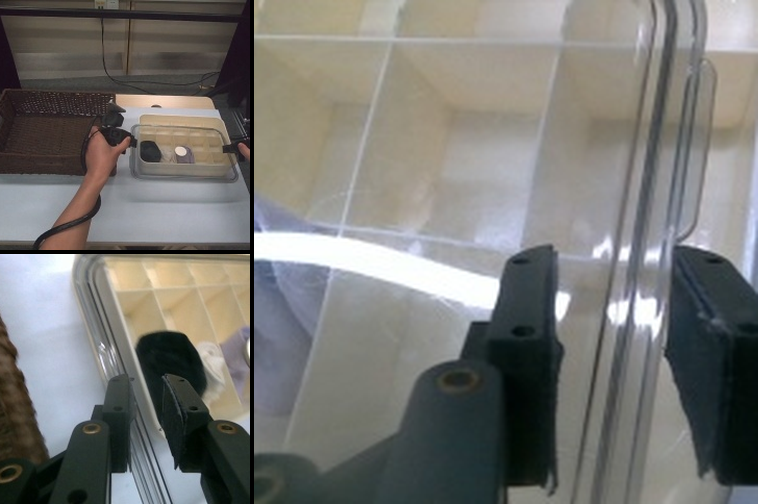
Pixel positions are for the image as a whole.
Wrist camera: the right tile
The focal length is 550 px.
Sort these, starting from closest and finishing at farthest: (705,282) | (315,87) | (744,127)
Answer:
(705,282), (744,127), (315,87)

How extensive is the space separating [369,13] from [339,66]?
0.057 meters

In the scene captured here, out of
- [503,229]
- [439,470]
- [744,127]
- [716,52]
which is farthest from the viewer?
[503,229]

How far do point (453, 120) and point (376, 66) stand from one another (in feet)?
0.114

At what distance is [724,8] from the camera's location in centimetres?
19.6

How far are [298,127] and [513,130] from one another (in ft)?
0.284

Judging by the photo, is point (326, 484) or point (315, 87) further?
point (315, 87)

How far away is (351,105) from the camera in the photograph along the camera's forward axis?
242 millimetres

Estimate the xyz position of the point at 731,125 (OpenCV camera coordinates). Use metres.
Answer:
(0.077, -0.044, 0.182)

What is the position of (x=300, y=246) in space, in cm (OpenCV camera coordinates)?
(-5.9, -0.1, 16.7)

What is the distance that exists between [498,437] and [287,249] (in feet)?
0.400

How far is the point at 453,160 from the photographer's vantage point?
0.220 metres

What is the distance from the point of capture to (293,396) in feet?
0.631

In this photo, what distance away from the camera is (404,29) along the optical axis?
0.185 m

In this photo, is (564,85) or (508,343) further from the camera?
(564,85)

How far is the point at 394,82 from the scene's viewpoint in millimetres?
186

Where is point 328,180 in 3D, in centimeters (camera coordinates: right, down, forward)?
(-7.3, -3.0, 23.8)

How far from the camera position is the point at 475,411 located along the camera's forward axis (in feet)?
0.217

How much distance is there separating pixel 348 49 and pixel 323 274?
0.080 metres

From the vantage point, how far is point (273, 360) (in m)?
0.189

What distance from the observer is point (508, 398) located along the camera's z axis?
7.5 cm

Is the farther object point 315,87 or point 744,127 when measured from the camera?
point 315,87

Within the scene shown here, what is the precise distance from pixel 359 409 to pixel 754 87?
0.159 metres
